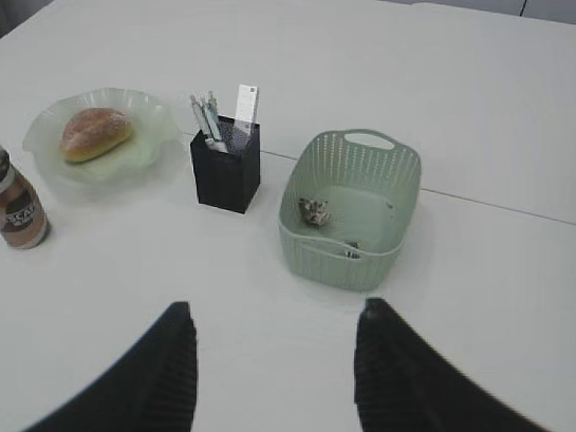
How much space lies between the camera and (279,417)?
20.94 inches

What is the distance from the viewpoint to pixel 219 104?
35.76 inches

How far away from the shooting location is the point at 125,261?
2.190ft

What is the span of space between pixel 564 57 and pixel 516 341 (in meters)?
0.665

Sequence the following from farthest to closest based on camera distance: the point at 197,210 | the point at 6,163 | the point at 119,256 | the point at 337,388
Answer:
the point at 197,210, the point at 119,256, the point at 6,163, the point at 337,388

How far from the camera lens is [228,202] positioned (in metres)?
0.719

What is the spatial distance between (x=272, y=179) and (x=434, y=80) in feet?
1.290

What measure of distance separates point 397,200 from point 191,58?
0.526 m

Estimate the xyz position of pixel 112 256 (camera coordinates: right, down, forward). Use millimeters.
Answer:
(-228, 52, 673)

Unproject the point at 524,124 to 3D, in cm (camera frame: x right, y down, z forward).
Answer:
(39.0, -15.2, 86.7)

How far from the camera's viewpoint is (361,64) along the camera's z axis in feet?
3.271

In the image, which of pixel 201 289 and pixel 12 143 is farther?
pixel 12 143

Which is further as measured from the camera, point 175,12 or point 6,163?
point 175,12

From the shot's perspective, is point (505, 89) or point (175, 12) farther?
point (175, 12)

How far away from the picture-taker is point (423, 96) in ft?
3.030

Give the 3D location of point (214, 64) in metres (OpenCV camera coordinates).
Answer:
(-0.143, -0.292, 0.995)

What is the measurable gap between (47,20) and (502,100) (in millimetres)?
928

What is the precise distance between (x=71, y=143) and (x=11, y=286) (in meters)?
0.233

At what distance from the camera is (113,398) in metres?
0.079

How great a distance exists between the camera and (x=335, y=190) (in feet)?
2.480

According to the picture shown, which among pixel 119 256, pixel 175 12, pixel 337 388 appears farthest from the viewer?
pixel 175 12

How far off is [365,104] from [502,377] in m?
0.516

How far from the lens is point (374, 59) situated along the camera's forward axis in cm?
101.1
